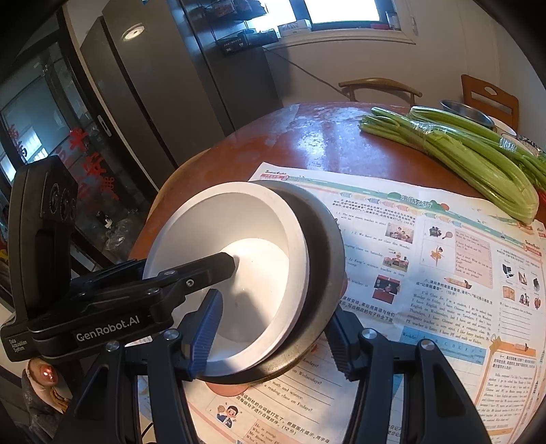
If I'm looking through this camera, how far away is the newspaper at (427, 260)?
17.8 centimeters

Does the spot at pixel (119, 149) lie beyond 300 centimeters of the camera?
No

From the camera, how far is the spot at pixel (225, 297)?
14.3 centimeters

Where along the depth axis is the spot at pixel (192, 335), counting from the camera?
7.5 centimeters

